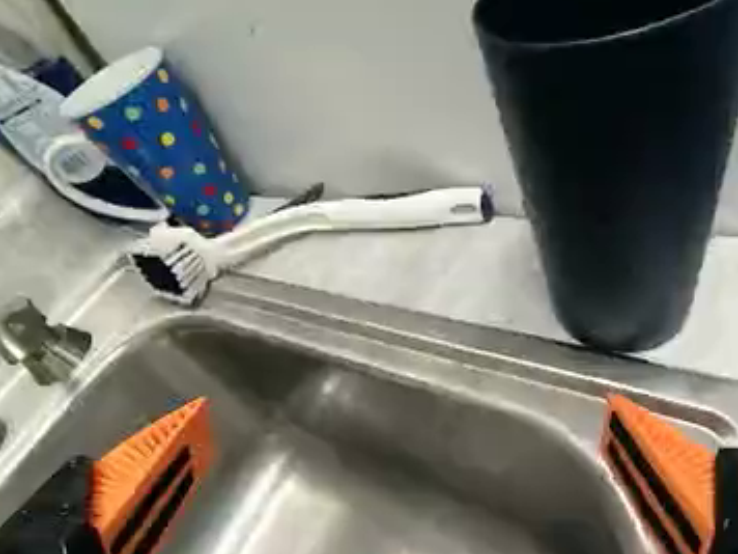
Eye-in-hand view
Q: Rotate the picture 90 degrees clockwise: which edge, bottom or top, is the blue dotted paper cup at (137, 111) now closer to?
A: Top.
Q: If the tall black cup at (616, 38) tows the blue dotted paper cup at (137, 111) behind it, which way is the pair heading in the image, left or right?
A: Right.
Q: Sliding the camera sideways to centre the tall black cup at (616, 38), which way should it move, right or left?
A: Right.
